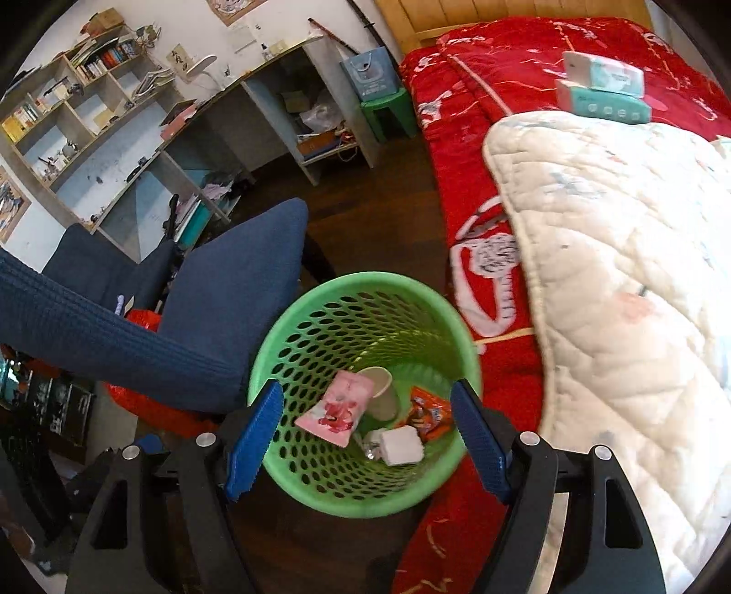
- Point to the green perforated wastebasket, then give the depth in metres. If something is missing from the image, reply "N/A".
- x=293, y=462, 0.297 m
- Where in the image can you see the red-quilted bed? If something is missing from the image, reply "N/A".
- x=462, y=151
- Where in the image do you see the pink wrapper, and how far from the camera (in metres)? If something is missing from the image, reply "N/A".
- x=334, y=411, 0.377 m
